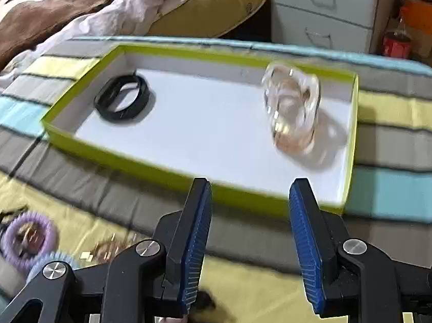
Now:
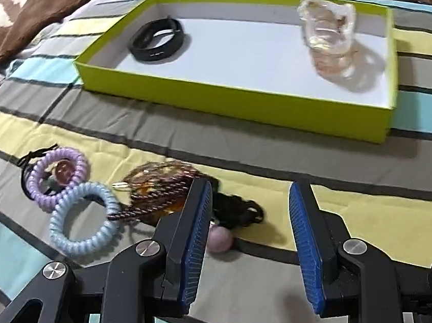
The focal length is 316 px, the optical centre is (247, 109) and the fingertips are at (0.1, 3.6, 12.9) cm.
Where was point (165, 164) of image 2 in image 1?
[128, 239]
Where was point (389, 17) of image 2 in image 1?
[356, 85]
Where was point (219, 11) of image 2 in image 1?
[187, 67]
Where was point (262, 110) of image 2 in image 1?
[221, 191]
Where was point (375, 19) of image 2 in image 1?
[342, 85]
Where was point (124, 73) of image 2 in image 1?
[86, 143]
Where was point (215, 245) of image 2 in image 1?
out of view
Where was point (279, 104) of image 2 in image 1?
[237, 188]
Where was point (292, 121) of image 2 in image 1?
[249, 203]
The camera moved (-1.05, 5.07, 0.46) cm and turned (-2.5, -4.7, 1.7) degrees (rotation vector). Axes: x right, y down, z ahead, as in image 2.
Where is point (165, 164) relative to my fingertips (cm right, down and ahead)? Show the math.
Same point in image 1: (128, 239)
Lens distortion: too large to triangulate
Depth ≈ 20.4 cm
Right of the camera ≈ -5.5 cm
Down from the camera ≈ 3.7 cm
Offset = (right, down, depth) − fingertips = (-5.5, 3.7, 20.4) − (0.1, 3.6, 12.9) = (-5.6, 0.1, 7.5) cm
Between the fingers? no
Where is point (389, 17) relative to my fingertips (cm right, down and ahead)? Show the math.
Same point in image 1: (356, 85)
Lens distortion: too large to triangulate
Depth ≈ 26.5 cm
Right of the camera ≈ 13.3 cm
Down from the camera ≈ -8.7 cm
Offset = (right, down, depth) − fingertips = (13.3, -8.7, 26.5) − (0.1, 3.6, 12.9) = (13.2, -12.3, 13.6) cm
Between the fingers? no
